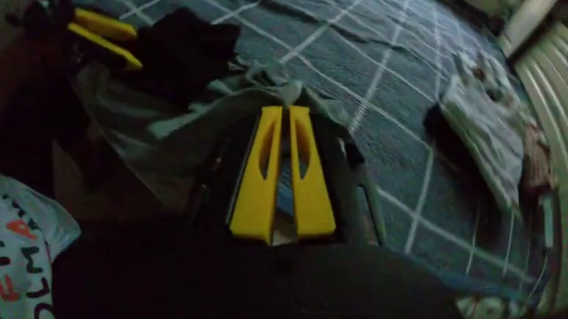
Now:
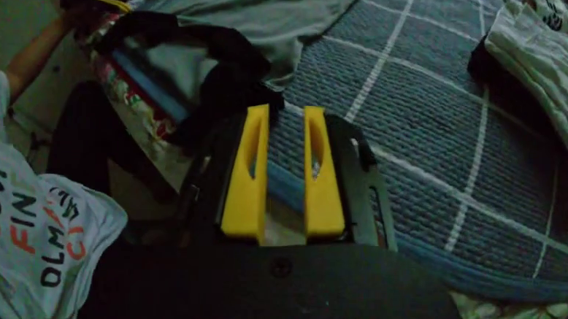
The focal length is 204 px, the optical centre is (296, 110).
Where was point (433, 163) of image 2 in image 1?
[393, 189]
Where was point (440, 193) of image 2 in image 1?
[399, 211]
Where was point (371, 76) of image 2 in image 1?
[356, 117]
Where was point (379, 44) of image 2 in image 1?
[361, 91]
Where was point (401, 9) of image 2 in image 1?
[379, 61]
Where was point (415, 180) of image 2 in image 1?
[383, 201]
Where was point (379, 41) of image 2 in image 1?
[361, 87]
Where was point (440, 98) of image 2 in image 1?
[401, 142]
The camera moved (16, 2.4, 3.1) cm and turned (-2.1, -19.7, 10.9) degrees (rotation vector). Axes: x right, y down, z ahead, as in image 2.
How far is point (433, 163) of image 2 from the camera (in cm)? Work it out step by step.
Same point in image 1: (393, 189)
Lens distortion: too large to triangulate
Depth ≈ 29.1 cm
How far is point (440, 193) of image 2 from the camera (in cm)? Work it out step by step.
Same point in image 1: (399, 211)
Lens distortion: too large to triangulate
Depth ≈ 26.3 cm
